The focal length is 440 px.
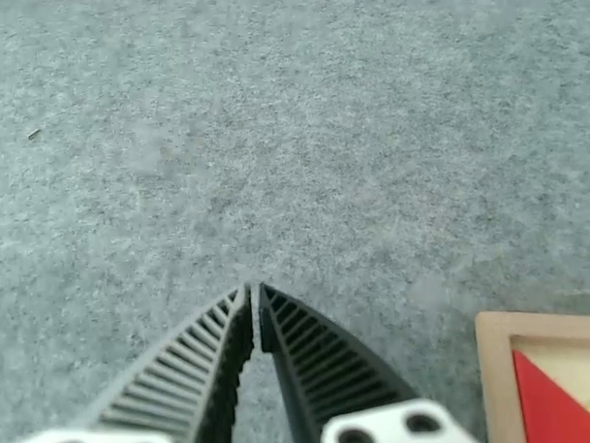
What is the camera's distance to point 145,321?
0.642ft

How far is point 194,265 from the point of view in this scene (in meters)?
0.209

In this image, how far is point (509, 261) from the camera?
194 mm

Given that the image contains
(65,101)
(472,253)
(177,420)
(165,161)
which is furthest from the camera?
(65,101)

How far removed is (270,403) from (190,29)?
0.851 ft

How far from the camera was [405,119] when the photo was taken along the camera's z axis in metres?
0.246

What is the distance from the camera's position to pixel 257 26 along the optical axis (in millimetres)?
307

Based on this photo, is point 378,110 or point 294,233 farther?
point 378,110

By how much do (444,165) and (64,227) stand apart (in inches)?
7.85

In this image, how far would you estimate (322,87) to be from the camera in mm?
267

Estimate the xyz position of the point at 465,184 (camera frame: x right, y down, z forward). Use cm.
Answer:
(8.5, -1.8, 21.8)

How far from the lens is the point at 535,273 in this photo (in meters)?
0.189

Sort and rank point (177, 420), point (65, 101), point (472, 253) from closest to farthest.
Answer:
point (177, 420) < point (472, 253) < point (65, 101)

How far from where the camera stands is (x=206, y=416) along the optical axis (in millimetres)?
81

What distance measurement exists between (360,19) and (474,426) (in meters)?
0.254

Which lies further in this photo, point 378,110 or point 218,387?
point 378,110

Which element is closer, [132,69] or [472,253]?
[472,253]

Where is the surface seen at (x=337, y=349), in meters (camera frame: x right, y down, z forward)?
(0.009, 0.028, 0.096)

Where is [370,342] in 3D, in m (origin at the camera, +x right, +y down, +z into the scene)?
(0.031, 0.050, 0.180)

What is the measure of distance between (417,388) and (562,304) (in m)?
0.071

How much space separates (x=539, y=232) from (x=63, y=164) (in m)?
0.253

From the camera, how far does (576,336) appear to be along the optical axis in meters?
0.166

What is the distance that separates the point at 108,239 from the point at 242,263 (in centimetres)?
7.2
